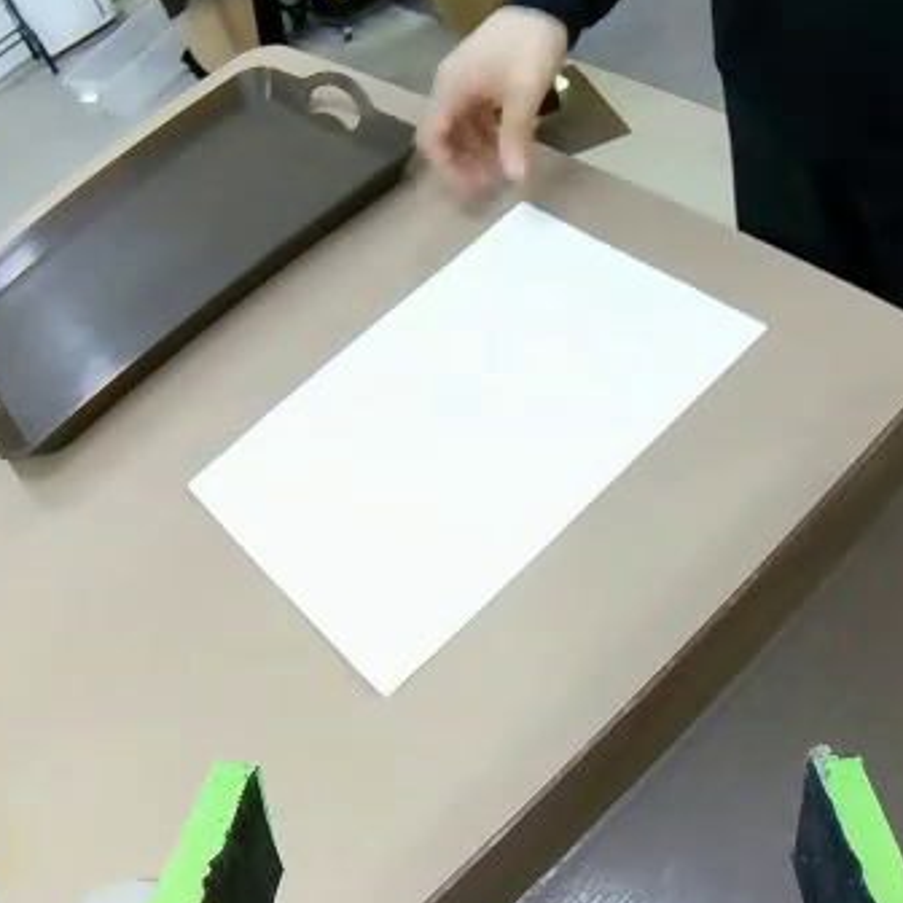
What is the longest dimension of the white sheet near (x=450, y=444)? Tell me briefly. About 0.293 m, I think.
Camera distance of the white sheet near (x=450, y=444)? Tell me briefly. About 0.549 m from the camera.
